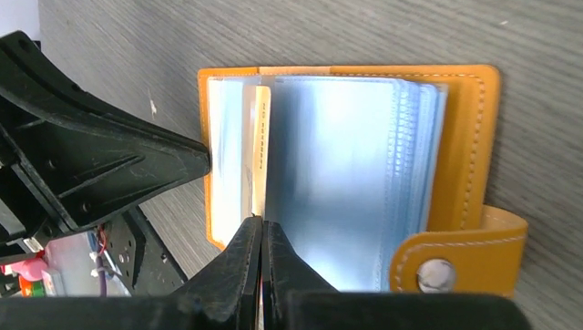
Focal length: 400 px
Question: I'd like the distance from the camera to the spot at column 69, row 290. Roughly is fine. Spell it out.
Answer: six hundred sixteen millimetres

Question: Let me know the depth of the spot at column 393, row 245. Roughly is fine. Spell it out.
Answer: one hundred twenty-nine millimetres

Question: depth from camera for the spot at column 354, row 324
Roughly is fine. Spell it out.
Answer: thirty-two millimetres

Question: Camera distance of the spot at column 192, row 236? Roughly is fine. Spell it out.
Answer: two hundred sixty-nine millimetres

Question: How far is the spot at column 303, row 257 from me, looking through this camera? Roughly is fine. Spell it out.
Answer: one hundred sixty-two millimetres

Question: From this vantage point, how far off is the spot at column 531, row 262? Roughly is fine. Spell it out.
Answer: one hundred fourteen millimetres

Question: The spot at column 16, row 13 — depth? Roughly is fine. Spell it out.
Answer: five hundred sixteen millimetres

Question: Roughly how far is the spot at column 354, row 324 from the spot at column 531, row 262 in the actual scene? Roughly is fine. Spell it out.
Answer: one hundred five millimetres

